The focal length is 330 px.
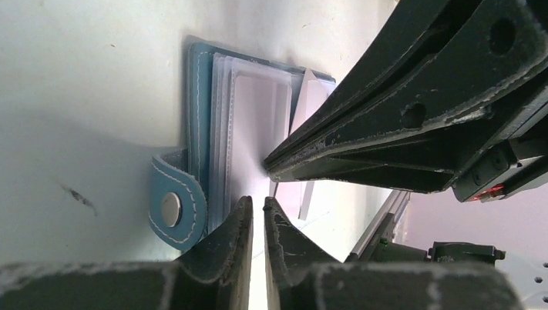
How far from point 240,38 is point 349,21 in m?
0.158

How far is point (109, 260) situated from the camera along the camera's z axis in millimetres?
107

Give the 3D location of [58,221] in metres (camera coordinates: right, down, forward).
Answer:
(-0.062, 0.019, 0.092)

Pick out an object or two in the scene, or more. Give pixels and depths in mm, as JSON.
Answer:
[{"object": "small blue folding card holder", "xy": [199, 87], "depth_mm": 130}]

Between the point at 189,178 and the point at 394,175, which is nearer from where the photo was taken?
the point at 189,178

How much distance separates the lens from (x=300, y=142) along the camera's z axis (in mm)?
145

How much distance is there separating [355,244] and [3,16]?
37.7cm

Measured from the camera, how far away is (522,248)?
25.08 inches

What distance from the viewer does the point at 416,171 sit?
152 mm

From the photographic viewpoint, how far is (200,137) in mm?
131

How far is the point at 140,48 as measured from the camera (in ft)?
0.361

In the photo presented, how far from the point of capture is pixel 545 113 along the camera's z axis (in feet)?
0.306

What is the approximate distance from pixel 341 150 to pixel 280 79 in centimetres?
5.8

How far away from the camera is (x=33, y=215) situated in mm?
86

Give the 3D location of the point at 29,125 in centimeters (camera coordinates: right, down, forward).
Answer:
(-6.4, -0.8, 8.3)

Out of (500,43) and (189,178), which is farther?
(189,178)

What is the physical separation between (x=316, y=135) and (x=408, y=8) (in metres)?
0.054

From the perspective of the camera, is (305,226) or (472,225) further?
(472,225)
